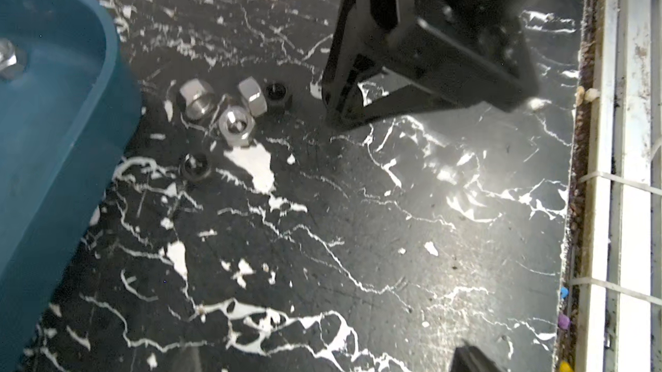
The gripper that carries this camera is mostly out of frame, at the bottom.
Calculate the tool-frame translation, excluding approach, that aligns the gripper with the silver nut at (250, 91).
left by 5.2cm, up by 2.3cm
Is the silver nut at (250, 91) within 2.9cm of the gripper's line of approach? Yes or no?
no
